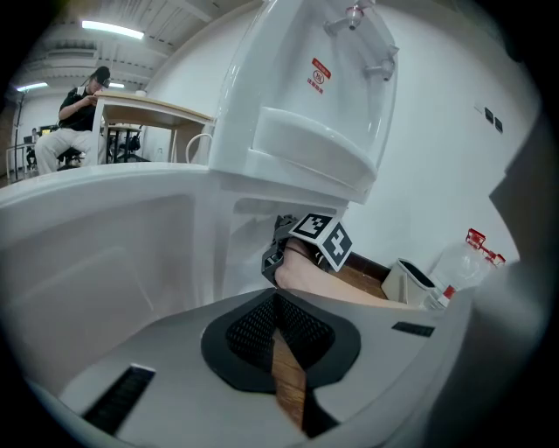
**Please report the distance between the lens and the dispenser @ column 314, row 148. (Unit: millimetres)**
103 millimetres.

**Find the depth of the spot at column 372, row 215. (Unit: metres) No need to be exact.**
0.63 metres.

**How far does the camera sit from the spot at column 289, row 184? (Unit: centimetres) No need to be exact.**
12 centimetres.

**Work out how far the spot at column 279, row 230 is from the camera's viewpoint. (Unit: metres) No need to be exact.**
0.27 metres.

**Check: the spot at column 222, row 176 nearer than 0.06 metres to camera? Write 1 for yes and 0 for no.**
0

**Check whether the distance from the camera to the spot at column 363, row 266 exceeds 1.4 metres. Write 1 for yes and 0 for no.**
0

